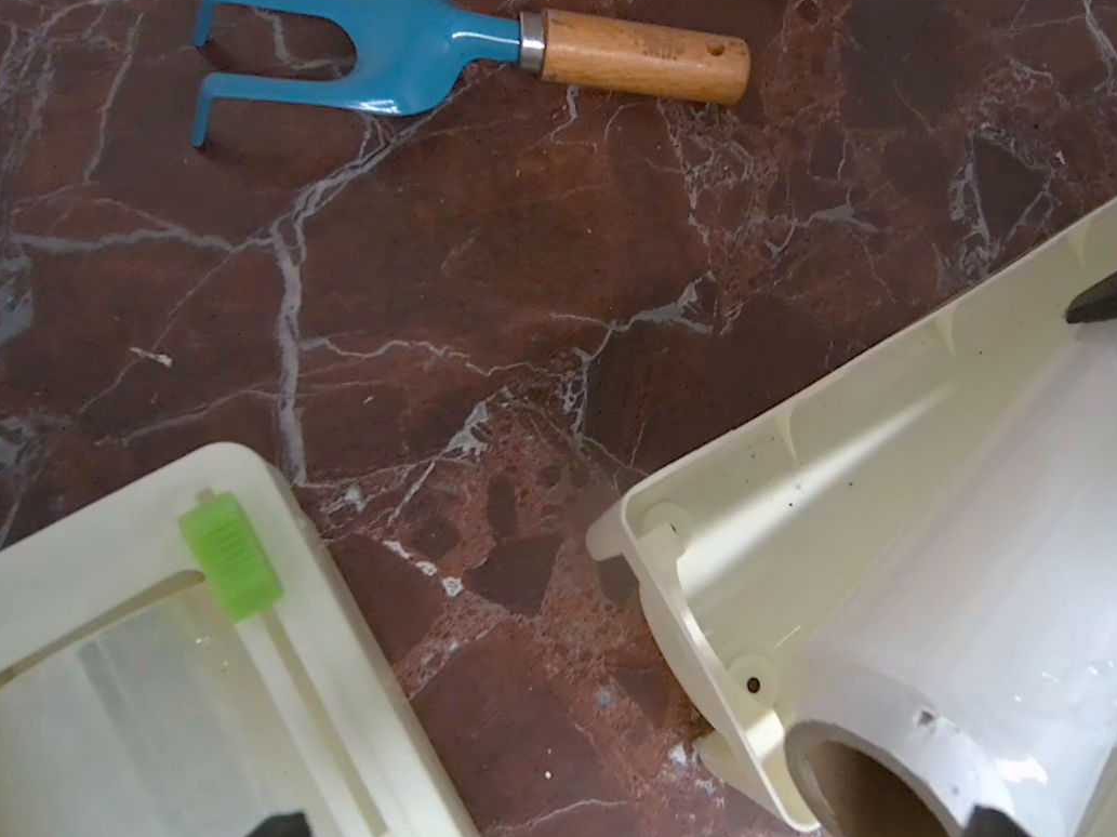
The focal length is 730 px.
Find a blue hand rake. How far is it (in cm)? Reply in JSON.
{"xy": [415, 39], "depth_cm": 24.6}
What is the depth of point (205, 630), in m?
0.150
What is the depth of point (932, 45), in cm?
33.2
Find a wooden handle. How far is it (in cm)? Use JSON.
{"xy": [596, 52], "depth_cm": 26.2}
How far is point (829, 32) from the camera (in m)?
0.319
